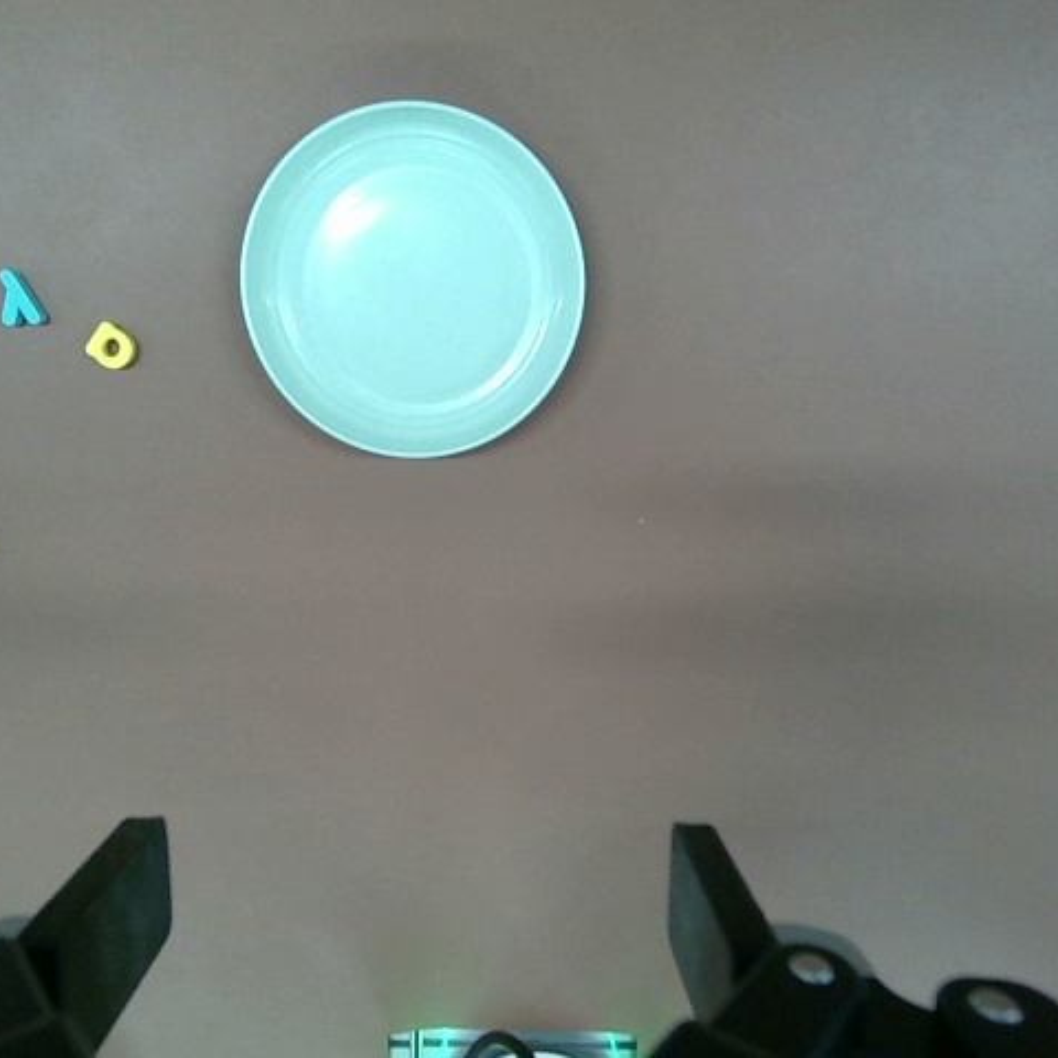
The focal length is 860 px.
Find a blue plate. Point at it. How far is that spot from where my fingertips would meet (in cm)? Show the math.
Where the fingertips would meet: at (427, 843), depth ≈ 16.4 cm
Blue plate: at (413, 285), depth ≈ 51.1 cm
Forward = object depth - fingertip depth = 51.1 - 16.4 = 34.7 cm
Right of the fingertips ≈ -3.2 cm
Down from the fingertips ≈ -20.8 cm
Straight-line distance = √(forward² + right² + down²) = √(34.7² + (-3.2)² + (-20.8)²) = 40.6 cm
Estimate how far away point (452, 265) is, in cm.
50.7
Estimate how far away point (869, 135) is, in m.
0.49
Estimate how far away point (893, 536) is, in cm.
56.3
